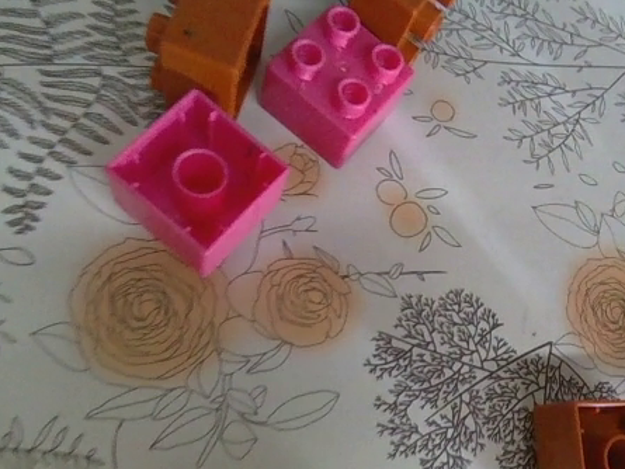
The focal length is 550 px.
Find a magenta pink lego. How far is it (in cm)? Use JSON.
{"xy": [336, 82], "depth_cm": 15.2}
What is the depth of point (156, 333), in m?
0.143
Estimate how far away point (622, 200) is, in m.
0.193
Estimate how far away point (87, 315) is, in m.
0.140
